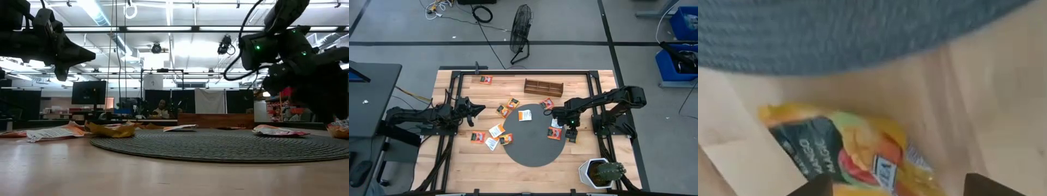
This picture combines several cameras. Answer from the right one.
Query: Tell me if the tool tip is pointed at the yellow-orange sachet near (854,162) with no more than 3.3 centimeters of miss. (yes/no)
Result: yes
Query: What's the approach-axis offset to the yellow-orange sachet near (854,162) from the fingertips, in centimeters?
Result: About 1.6 centimeters along the axis.
